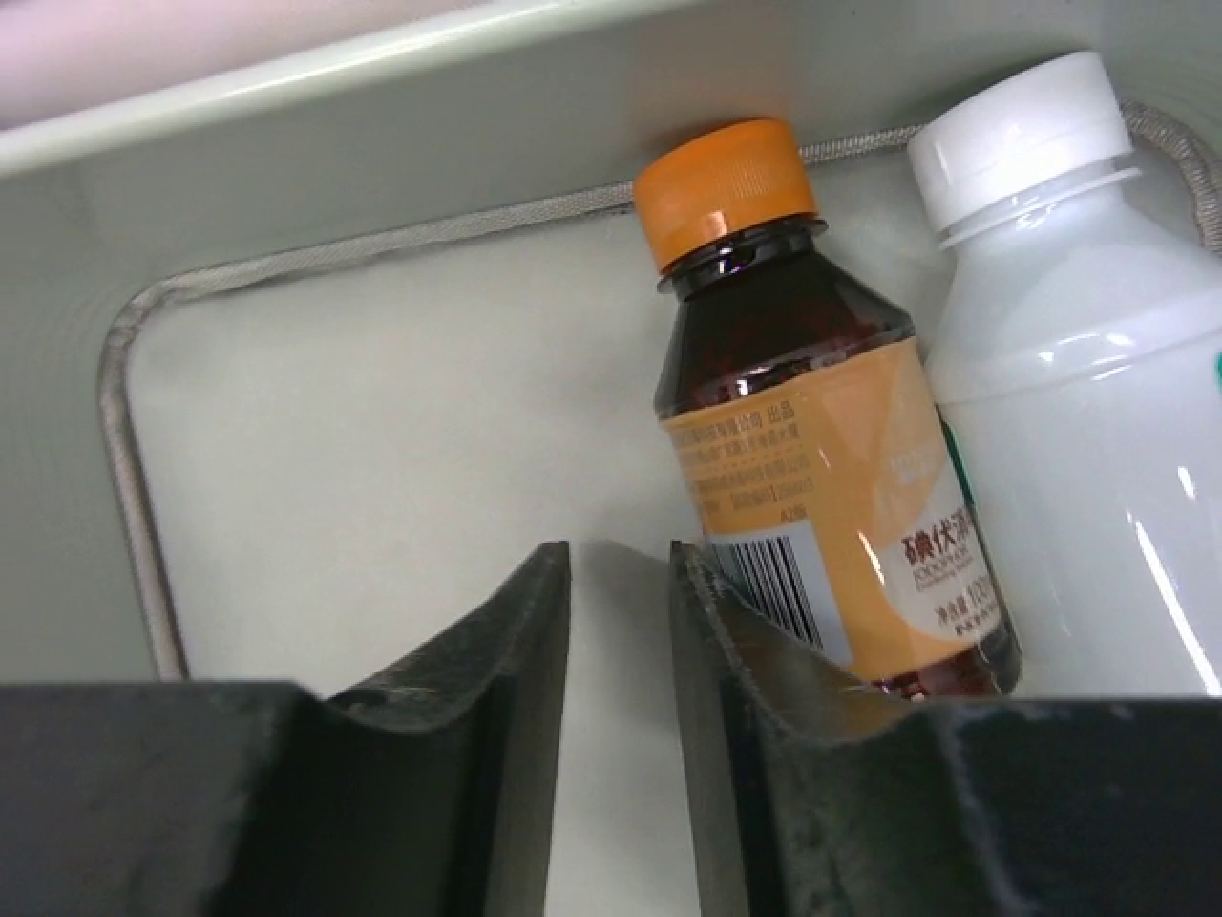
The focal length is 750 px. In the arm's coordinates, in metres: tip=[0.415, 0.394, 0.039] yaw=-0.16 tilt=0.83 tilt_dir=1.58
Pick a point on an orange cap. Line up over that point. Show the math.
Orange cap: pixel (728, 190)
Going straight down, the gripper lands at: (629, 550)
Offset right in the picture ≈ 0.022 m
Offset up in the picture ≈ 0.063 m
Picture right, in the arm's axes = (cos(yaw), sin(yaw)) = (cos(-0.16), sin(-0.16)) = (0.987, -0.159)
Picture up, in the arm's axes = (-sin(yaw), cos(yaw)) = (0.159, 0.987)
Move = offset right · picture right + offset up · picture up = 0.022 · (0.987, -0.159) + 0.063 · (0.159, 0.987) = (0.032, 0.059) m
New position = tip + move = (0.415, 0.394) + (0.032, 0.059) = (0.447, 0.453) m
Distance to move = √(0.032² + 0.059²) = 0.067 m
Lined up to begin with (within 0.02 m)? 0.067 ≥ 0.02, so no
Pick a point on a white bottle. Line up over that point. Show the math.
White bottle: pixel (1089, 383)
Going straight down, the gripper lands at: (629, 550)
Offset right in the picture ≈ 0.074 m
Offset up in the picture ≈ 0.033 m
Picture right, in the arm's axes = (cos(yaw), sin(yaw)) = (cos(-0.16), sin(-0.16)) = (0.987, -0.159)
Picture up, in the arm's axes = (-sin(yaw), cos(yaw)) = (0.159, 0.987)
Move = offset right · picture right + offset up · picture up = 0.074 · (0.987, -0.159) + 0.033 · (0.159, 0.987) = (0.078, 0.021) m
New position = tip + move = (0.415, 0.394) + (0.078, 0.021) = (0.493, 0.415) m
Distance to move = √(0.078² + 0.021²) = 0.081 m
Lined up to begin with (within 0.02 m)? 0.081 ≥ 0.02, so no
